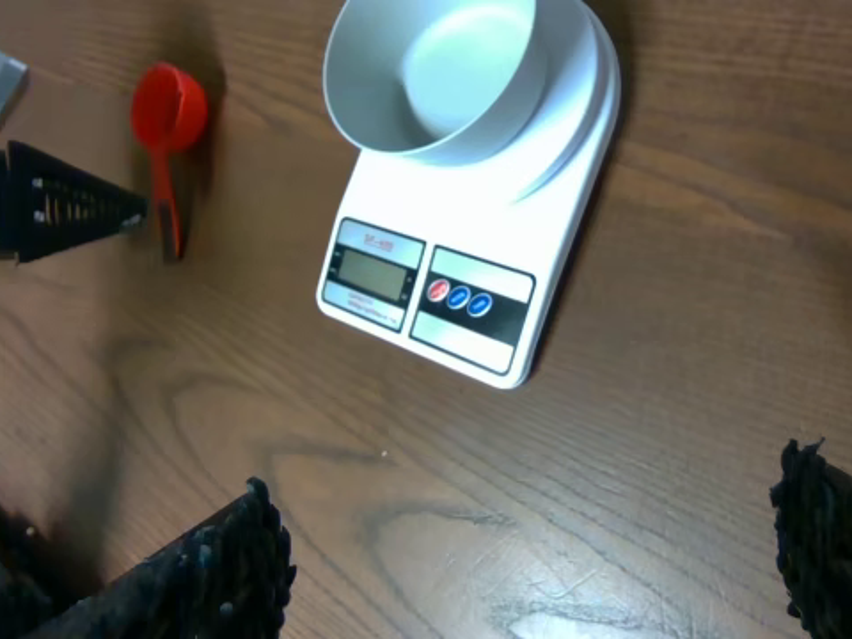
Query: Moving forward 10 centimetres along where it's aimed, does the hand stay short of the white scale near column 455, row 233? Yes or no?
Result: yes
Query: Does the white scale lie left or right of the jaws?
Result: left
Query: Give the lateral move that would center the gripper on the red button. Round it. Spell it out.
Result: four centimetres to the left
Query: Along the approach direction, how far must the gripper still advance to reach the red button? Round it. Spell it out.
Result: twenty-three centimetres
